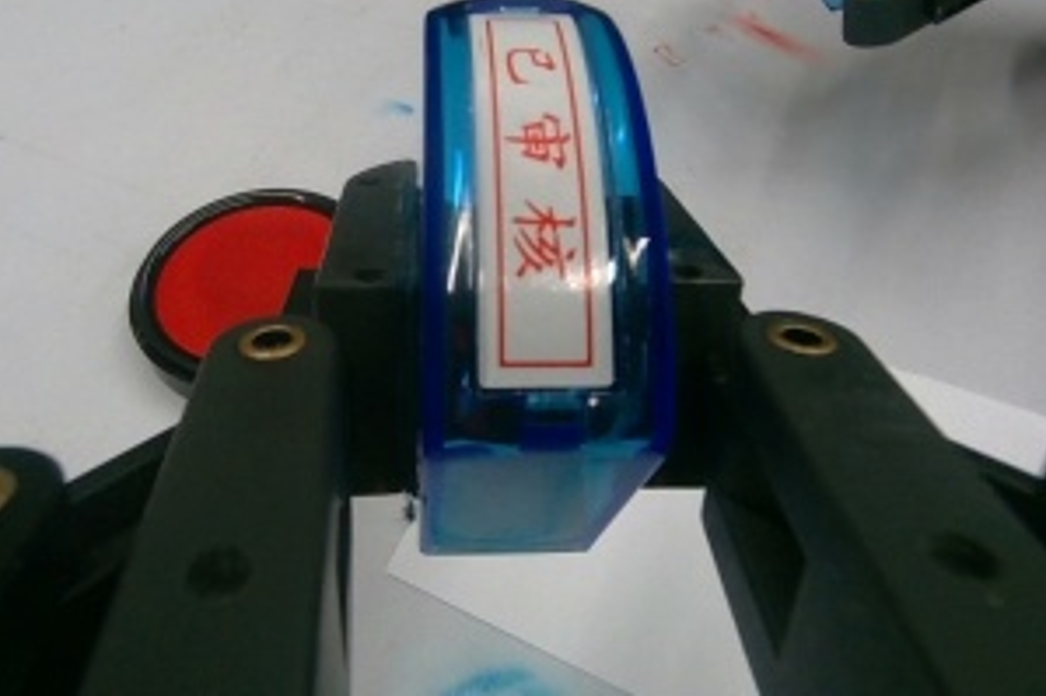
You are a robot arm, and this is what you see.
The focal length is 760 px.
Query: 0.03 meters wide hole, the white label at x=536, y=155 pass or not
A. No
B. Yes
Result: B
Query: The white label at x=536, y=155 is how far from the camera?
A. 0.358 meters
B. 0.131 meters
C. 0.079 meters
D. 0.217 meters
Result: C
